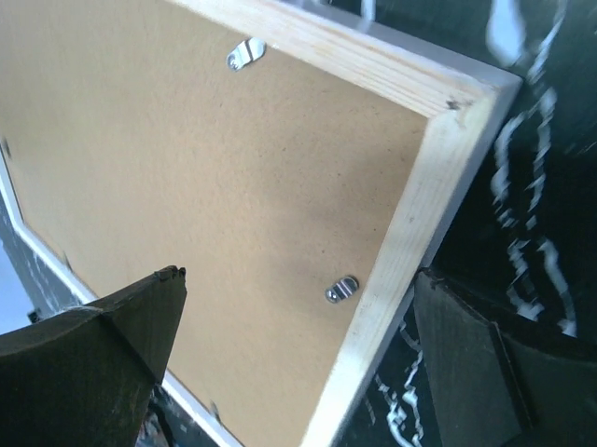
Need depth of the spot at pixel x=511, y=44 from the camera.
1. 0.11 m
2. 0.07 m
1
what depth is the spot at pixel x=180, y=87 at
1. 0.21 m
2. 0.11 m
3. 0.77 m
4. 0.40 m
1
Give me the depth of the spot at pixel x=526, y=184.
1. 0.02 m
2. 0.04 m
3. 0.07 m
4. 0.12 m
4
